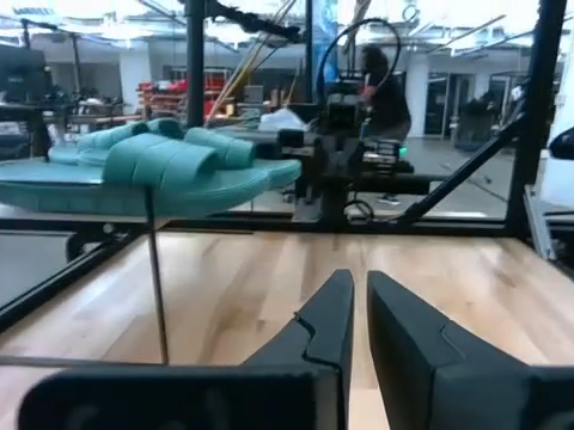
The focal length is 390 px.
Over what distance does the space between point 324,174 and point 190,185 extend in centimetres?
40.7

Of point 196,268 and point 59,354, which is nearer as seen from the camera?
point 59,354

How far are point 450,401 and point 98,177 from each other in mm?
418

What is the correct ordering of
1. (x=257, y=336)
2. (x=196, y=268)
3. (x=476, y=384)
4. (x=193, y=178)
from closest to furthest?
(x=476, y=384) < (x=193, y=178) < (x=257, y=336) < (x=196, y=268)

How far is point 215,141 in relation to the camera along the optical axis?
20.81 inches

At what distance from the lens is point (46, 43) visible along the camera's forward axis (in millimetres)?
4401

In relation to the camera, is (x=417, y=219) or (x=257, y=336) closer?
(x=257, y=336)

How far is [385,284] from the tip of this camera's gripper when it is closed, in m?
0.02

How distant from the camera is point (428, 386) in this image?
57 mm

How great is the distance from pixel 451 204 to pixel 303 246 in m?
0.43

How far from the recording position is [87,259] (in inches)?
27.60

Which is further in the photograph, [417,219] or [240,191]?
[417,219]

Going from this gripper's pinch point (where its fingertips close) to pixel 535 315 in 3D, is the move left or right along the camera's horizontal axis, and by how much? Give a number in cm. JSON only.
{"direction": "right", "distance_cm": 35.3}

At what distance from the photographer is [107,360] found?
475 mm

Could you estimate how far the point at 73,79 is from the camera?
4.59 metres

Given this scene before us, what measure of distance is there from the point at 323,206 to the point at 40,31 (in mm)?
4757

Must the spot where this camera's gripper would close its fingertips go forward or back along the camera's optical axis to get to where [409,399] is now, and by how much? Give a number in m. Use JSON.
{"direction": "back", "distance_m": 0.041}

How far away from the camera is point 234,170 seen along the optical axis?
499 millimetres

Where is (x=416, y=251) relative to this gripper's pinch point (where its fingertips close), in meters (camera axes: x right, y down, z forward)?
(0.247, 0.055, 0.666)

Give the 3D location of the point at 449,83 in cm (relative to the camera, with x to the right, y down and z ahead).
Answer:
(191.4, -156.0, 440.5)

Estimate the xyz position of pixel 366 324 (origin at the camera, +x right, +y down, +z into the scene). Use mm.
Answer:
(113, 154, 536)

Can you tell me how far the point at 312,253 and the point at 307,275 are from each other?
8.9 centimetres

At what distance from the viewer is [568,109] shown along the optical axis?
10.632 ft

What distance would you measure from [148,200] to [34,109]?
182.23 inches

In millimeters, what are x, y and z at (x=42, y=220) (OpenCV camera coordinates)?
(-239, 5, 403)

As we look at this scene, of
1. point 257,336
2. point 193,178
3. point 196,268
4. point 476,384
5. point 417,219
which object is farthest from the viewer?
point 417,219

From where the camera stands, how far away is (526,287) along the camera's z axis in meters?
0.63
